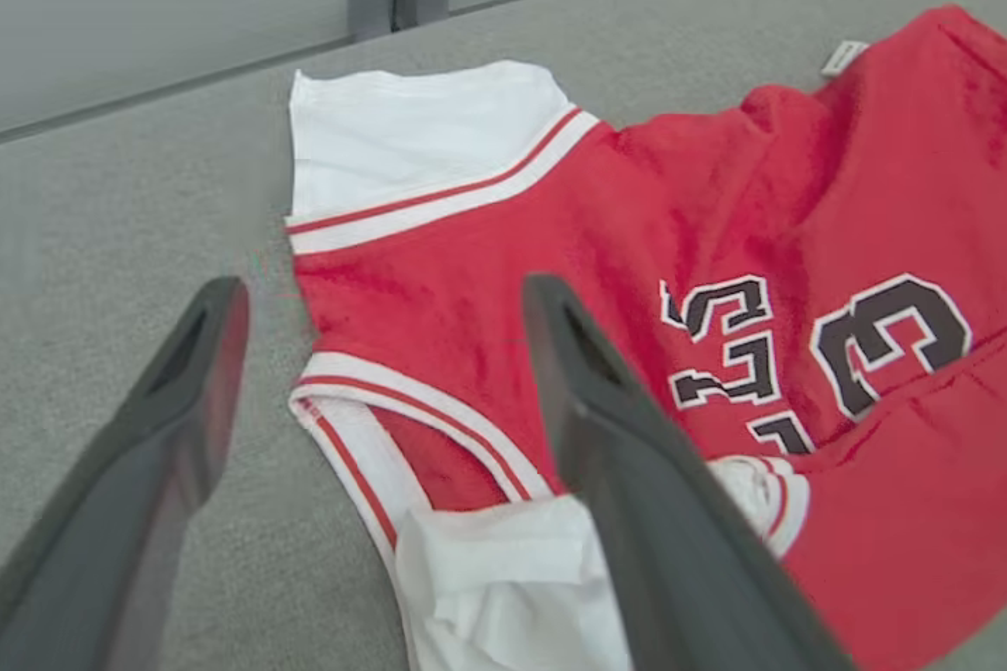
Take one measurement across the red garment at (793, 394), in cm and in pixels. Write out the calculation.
Real span ≈ 22.4 cm
Opposite edges: (664, 116), (920, 666)
Span in the image = √((920 - 664)² + (666 - 116)²) = 607 px
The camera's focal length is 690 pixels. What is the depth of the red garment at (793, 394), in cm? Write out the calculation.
Depth = focal length · real span / span in the image = 690 · 22.4 / 607 = 25.5 cm
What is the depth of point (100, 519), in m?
0.066
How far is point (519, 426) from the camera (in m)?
0.255
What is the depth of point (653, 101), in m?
0.350
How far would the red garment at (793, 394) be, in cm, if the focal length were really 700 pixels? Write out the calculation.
Depth = focal length · real span / span in the image = 700 · 22.4 / 607 = 25.8 cm
